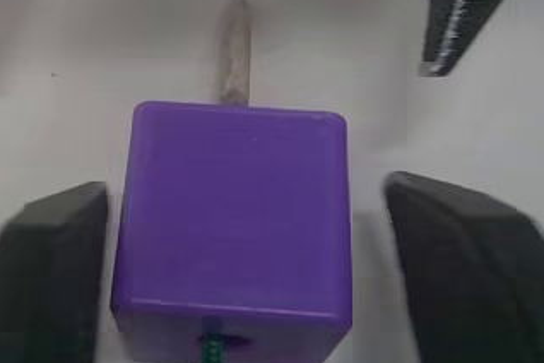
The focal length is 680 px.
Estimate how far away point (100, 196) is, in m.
0.097
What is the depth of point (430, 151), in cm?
11.9
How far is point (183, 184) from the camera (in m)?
0.087
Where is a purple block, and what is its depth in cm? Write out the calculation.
Location: (235, 225)
Endpoints: (120, 230), (350, 246)
Size in the image = sqrt((350 - 120)^2 + (246 - 230)^2) = 231 px
Physical size: about 2.9 cm
Distance = focal length * physical size / size in the image = 680 * 2.9 / 231 = 8.5 cm
